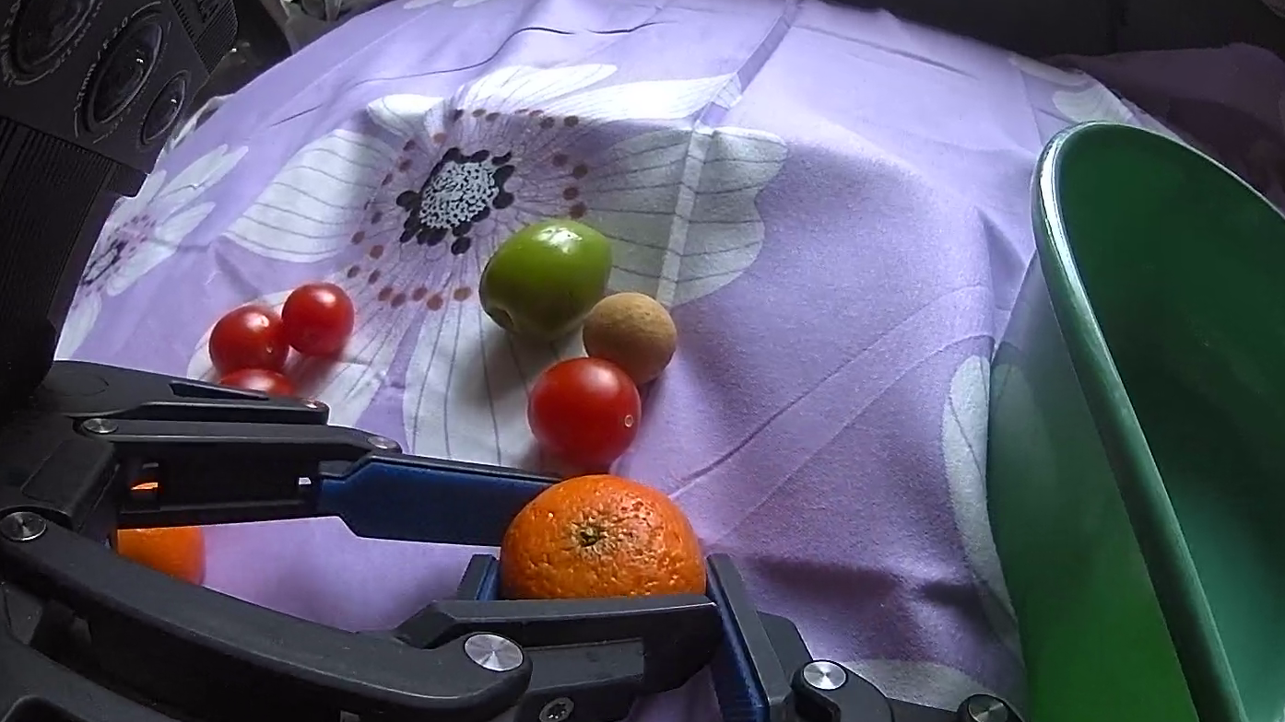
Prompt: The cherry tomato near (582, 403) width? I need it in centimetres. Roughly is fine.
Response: 3 cm

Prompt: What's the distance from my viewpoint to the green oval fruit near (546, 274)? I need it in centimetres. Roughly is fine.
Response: 15 cm

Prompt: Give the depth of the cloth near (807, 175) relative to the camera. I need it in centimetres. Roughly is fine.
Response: 16 cm

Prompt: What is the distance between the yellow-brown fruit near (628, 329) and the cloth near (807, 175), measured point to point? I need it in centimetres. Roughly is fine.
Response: 8 cm

